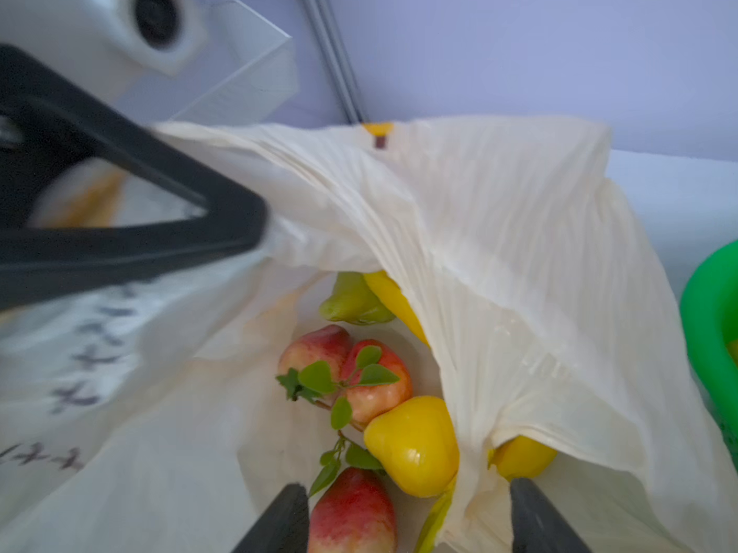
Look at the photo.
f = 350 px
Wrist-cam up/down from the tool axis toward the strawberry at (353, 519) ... down
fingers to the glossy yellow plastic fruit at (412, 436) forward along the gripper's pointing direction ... 9 cm
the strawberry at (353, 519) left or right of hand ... left
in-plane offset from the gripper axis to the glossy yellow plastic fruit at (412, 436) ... right 1 cm, then down 8 cm
